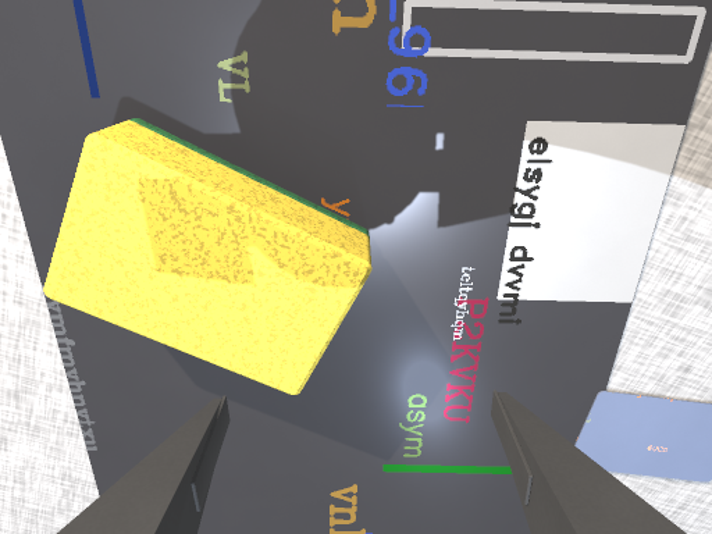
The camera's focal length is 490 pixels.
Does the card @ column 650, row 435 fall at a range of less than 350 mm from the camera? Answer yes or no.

Yes.

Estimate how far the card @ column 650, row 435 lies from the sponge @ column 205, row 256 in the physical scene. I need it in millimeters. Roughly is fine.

Approximately 251 mm.

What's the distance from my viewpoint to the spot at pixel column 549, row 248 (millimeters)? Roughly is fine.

Approximately 221 mm.

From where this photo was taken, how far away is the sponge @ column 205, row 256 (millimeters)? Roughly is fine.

Approximately 181 mm.

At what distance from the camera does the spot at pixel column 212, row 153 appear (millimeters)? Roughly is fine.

Approximately 203 mm.

